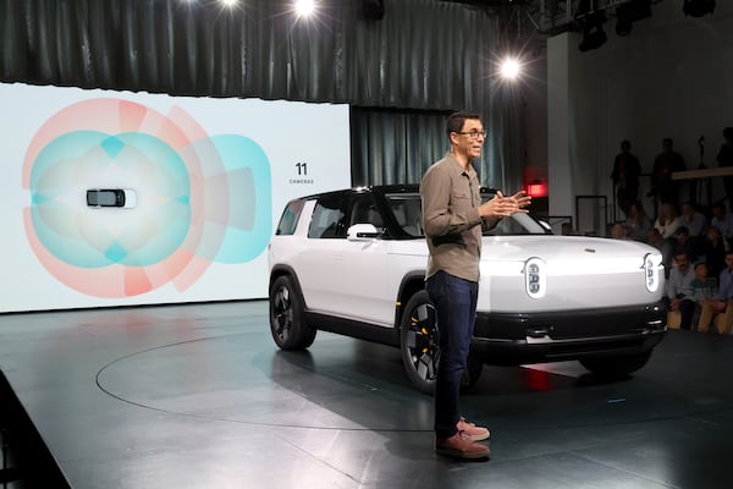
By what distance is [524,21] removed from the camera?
14820 millimetres

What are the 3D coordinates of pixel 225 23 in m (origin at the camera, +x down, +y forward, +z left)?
(-3.56, 12.57, 2.28)

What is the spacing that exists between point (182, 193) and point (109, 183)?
1070 mm

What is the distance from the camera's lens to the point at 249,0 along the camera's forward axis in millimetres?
12648

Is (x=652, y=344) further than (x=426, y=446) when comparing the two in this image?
Yes

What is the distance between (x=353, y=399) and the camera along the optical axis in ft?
16.4

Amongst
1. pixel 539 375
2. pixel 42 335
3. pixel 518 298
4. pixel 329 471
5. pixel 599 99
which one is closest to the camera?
pixel 329 471

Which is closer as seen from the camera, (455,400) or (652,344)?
(455,400)

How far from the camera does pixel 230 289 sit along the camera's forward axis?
39.9ft

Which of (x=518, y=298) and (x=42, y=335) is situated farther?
(x=42, y=335)

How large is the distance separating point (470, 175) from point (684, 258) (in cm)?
518

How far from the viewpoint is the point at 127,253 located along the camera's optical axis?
11.4 meters

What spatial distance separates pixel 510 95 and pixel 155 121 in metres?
6.82

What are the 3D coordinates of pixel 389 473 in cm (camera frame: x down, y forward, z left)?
(102, 345, -10)

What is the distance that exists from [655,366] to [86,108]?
8689 millimetres

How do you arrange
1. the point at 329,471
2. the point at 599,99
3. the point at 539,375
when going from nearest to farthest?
the point at 329,471
the point at 539,375
the point at 599,99

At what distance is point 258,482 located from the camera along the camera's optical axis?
337 centimetres

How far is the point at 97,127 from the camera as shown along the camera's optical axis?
11.3 metres

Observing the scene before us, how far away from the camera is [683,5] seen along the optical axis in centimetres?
1254

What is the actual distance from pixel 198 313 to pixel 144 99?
11.3 feet

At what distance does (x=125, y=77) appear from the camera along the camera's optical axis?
38.8 feet

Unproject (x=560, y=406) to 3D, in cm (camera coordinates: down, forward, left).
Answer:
(98, 470, -117)

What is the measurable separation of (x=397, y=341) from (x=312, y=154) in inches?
311
